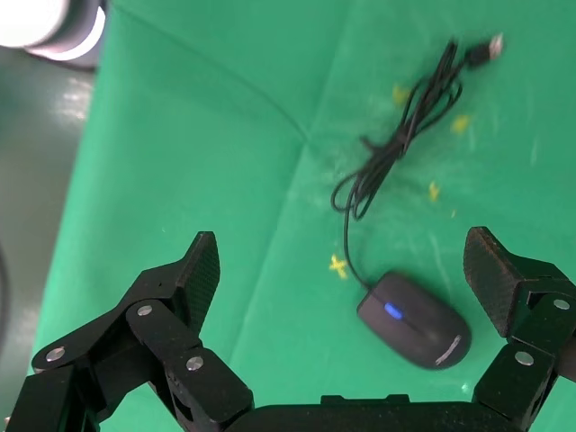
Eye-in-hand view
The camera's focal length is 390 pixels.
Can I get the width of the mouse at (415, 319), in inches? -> 2.2 in.
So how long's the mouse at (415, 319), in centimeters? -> 10.1 cm.
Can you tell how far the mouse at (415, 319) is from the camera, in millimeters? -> 321 mm.
